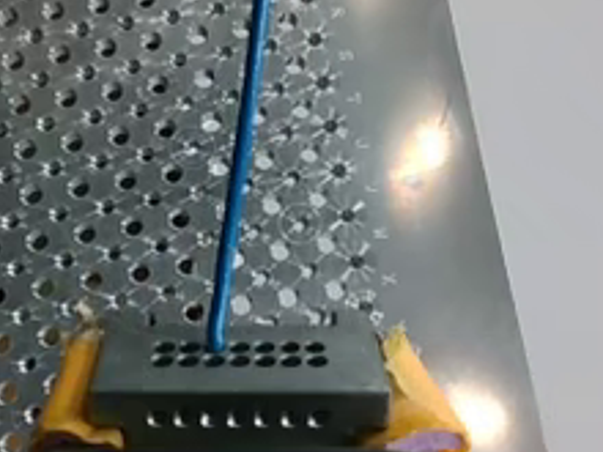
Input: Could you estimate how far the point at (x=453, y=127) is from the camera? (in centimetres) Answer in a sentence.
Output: The point at (x=453, y=127) sits about 36.5 centimetres away.
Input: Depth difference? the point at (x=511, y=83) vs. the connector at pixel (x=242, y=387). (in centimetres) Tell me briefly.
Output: Close to 27.3 centimetres.
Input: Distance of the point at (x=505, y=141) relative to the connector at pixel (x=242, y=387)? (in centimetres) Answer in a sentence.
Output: They're about 29.2 centimetres apart.
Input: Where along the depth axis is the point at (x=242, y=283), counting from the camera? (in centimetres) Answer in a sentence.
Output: The point at (x=242, y=283) sits about 34.1 centimetres away.
